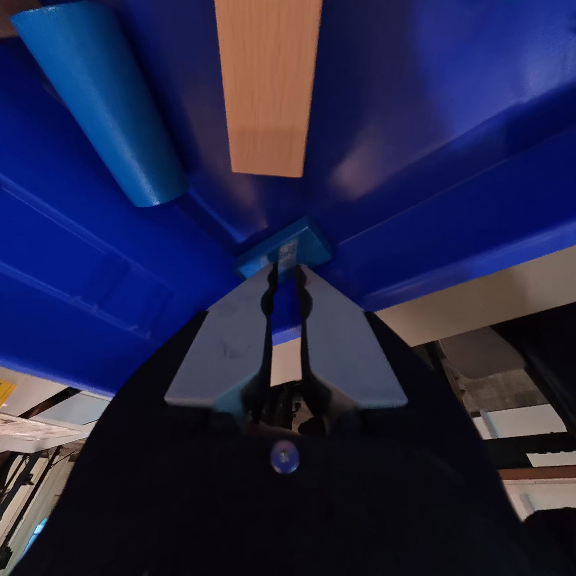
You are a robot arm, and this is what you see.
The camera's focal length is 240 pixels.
Prompt: What's the depth to point (x=85, y=238)?
Response: approx. 10.0 cm

Prompt: Which of these is closer to the viewer: point (x=170, y=545) or point (x=168, y=28)?
Response: point (x=170, y=545)

Prompt: Using depth, how far is point (x=339, y=92) from point (x=132, y=161)?
Response: approx. 9.1 cm

Prompt: I wonder if point (x=196, y=208) is further away from the camera than point (x=339, y=92). Reply YES or NO.
Response: YES

Prompt: Along the viewing direction, how far away is point (x=391, y=200)?
Response: approx. 13.8 cm

